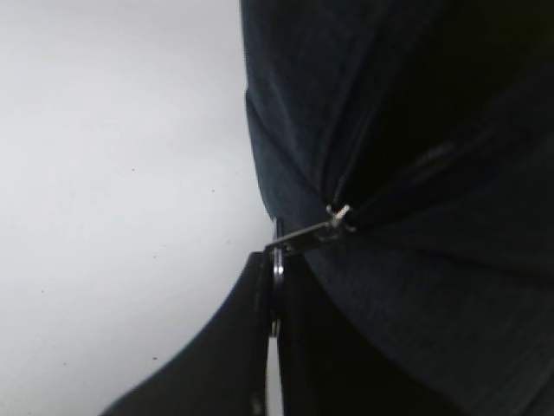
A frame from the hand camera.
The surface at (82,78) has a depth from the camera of 23.7 centimetres.
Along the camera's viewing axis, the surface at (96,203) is 19.0 centimetres out.
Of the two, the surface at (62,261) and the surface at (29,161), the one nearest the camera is the surface at (62,261).
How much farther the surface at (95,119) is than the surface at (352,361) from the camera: 15.0 centimetres.
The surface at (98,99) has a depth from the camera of 22.7 centimetres.
